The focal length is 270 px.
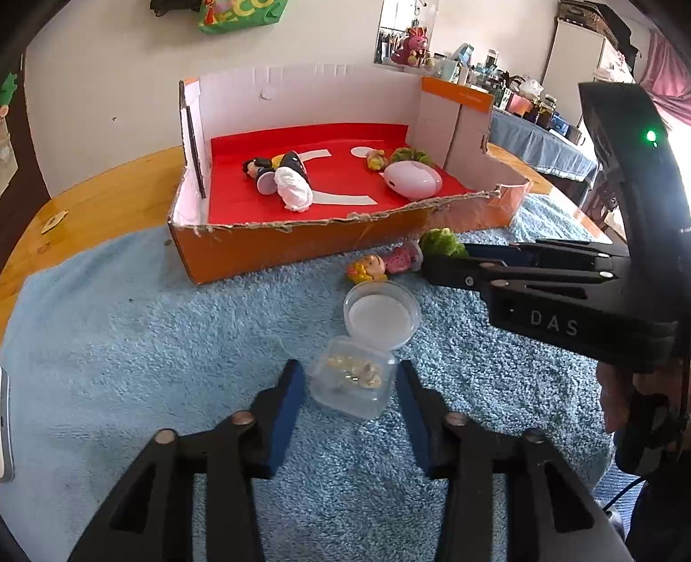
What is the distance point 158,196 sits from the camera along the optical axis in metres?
0.233

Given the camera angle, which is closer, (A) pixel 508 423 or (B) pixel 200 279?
(A) pixel 508 423

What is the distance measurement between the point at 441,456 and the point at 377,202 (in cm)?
19.6

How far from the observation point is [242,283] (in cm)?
15.6

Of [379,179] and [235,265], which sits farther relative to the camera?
[379,179]

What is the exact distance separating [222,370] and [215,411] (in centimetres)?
2.1

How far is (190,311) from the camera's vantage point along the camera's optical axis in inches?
5.47

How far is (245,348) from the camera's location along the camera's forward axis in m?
0.128

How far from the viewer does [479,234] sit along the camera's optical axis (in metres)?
0.216

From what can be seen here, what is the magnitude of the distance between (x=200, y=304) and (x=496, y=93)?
1.501m

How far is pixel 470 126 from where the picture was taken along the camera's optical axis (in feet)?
0.794

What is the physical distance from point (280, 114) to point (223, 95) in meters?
0.073

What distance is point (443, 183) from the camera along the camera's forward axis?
0.262 metres

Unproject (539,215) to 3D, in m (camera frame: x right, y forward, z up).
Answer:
(0.240, 0.269, 0.086)

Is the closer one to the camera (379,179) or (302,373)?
(302,373)

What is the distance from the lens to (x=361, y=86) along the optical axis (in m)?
0.273

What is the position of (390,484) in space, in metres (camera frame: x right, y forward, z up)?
(0.019, 0.091, -0.086)
